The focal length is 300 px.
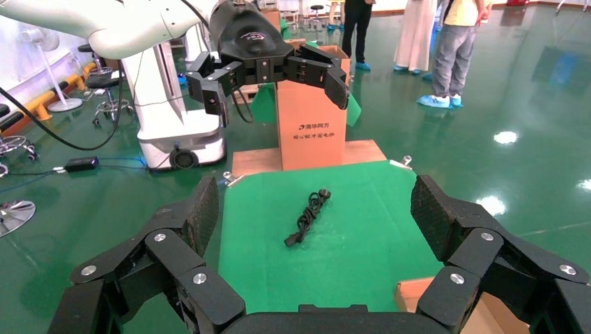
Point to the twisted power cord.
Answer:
(307,216)

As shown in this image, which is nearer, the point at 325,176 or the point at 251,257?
the point at 251,257

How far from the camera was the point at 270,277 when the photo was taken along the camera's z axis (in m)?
0.657

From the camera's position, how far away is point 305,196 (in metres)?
0.877

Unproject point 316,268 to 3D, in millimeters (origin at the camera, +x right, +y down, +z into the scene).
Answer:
(42, 218, 669)

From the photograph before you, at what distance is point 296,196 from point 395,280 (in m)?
0.355

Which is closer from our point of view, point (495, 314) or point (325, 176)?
point (495, 314)

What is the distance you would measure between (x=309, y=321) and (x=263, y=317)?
0.037 ft

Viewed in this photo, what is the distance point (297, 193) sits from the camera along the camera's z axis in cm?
89.1

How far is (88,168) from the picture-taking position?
5.624ft

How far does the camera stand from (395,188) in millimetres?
891

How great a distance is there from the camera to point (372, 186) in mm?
904

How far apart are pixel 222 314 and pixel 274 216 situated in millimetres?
747

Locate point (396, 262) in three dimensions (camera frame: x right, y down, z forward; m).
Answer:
(0.220, 0.207, 0.677)

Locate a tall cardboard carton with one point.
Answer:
(310, 126)

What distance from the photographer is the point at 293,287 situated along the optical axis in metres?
0.633

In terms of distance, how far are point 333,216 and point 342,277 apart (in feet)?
0.628

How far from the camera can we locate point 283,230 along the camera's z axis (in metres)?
0.769
